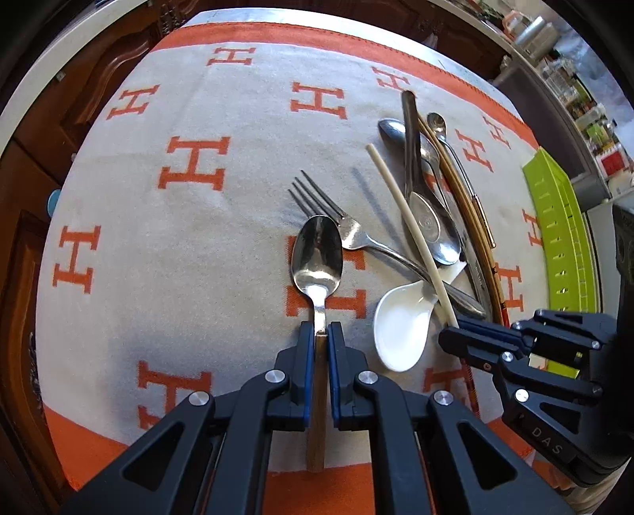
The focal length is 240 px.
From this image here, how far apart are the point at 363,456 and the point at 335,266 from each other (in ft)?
0.40

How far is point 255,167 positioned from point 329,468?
7.59 inches

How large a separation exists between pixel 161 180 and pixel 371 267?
0.14m

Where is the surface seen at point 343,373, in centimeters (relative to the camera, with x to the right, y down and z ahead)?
(1.0, 3.8, 8.2)

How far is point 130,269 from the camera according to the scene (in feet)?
0.37

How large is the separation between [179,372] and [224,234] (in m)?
0.08

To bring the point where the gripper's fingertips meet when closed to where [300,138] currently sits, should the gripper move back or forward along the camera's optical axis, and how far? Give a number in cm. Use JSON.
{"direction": "forward", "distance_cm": 2.3}

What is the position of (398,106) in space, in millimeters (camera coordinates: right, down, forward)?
(80, -155, 187)

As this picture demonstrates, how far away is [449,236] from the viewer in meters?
0.16

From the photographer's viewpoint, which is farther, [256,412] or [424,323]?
[424,323]

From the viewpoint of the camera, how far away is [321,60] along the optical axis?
0.605 ft

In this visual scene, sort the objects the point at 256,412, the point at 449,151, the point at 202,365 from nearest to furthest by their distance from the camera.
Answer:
the point at 256,412, the point at 202,365, the point at 449,151

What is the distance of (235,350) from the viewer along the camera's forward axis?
118 millimetres

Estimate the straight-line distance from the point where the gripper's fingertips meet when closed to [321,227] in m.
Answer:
0.06

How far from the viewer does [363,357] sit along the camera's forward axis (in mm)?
96

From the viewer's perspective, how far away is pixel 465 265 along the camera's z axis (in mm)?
160

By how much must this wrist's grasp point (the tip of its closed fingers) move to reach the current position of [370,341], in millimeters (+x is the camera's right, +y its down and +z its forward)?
(32, 7, 3)

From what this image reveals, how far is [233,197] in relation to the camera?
0.14 metres

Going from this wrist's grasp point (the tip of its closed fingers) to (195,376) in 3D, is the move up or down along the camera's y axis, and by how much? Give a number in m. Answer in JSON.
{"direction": "down", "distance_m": 0.023}

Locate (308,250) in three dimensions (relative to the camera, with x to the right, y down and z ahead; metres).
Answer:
(-0.004, -0.009, 0.130)

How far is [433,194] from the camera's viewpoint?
16.0 centimetres

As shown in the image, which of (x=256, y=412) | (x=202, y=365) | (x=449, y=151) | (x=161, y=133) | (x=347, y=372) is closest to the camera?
(x=256, y=412)

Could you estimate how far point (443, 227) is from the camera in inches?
6.23

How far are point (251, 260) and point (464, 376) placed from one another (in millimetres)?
167

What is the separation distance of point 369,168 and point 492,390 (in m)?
0.21

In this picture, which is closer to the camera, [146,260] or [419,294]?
[146,260]

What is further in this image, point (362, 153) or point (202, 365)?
point (362, 153)
